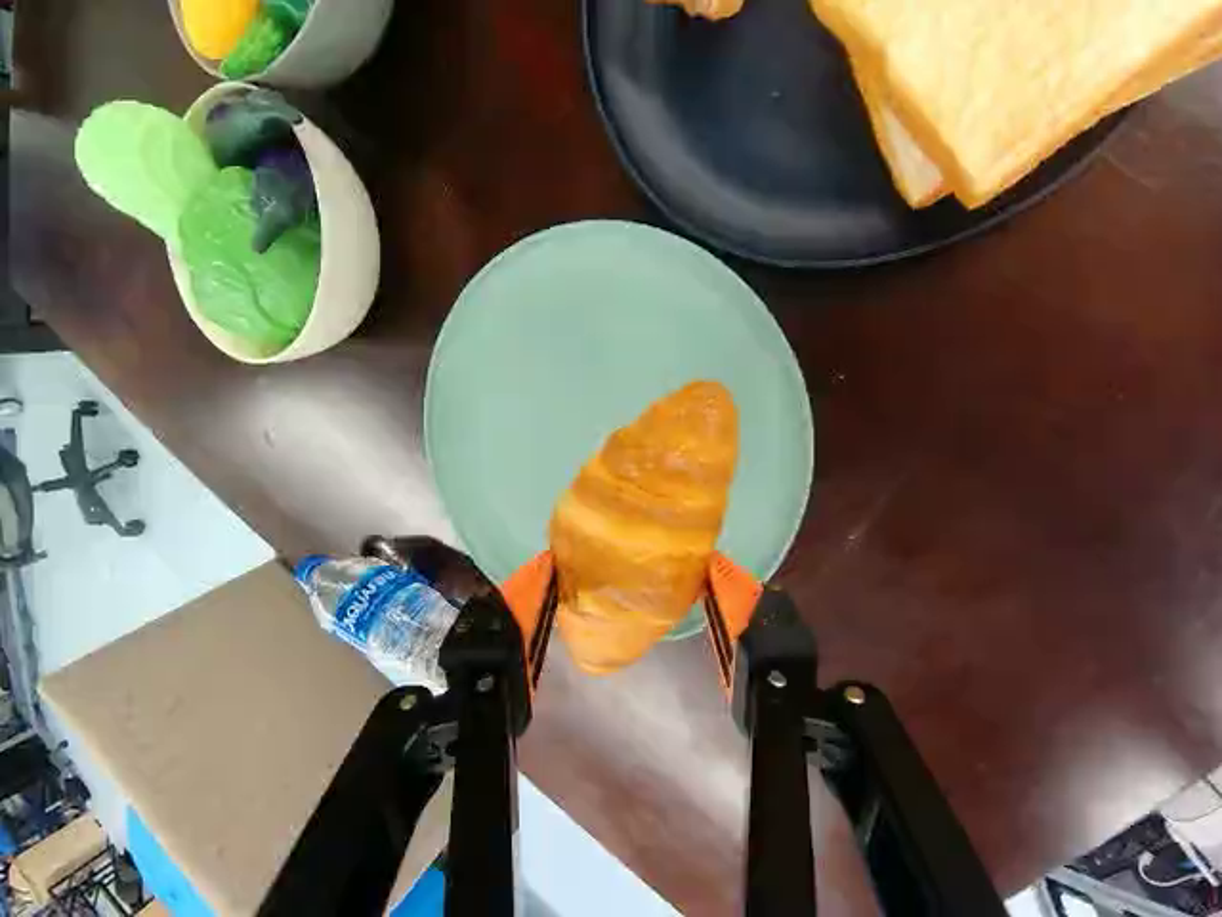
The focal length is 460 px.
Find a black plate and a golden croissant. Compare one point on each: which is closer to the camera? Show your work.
Black plate: pixel (755, 213), depth ≈ 22.7 cm
Golden croissant: pixel (650, 518), depth ≈ 16.0 cm
Depths: 16.0 < 22.7
Closer to the camera: golden croissant
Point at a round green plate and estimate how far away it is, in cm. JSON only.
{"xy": [518, 383], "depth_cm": 29.9}
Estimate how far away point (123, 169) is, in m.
0.239
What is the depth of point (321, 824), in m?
0.090
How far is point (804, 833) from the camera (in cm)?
8.8
